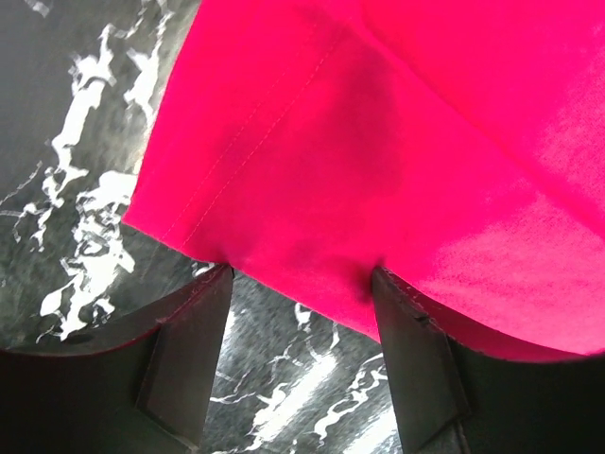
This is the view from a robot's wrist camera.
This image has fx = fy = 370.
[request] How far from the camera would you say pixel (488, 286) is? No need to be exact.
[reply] roughly 0.16 m
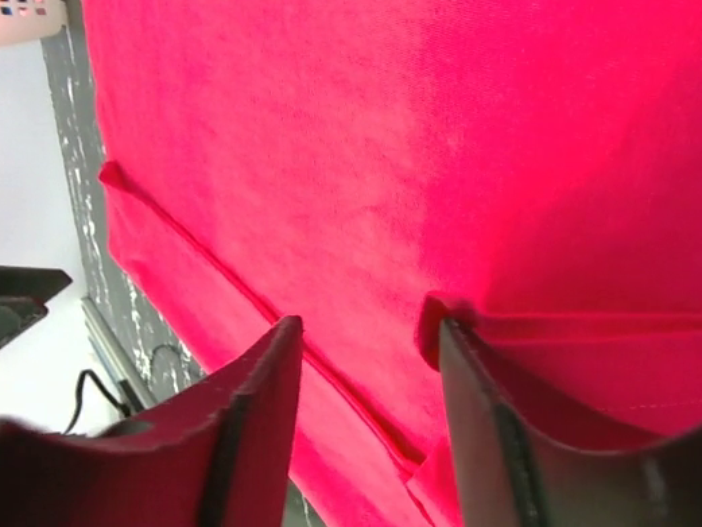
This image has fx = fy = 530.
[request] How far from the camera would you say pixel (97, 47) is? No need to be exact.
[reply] roughly 0.43 m
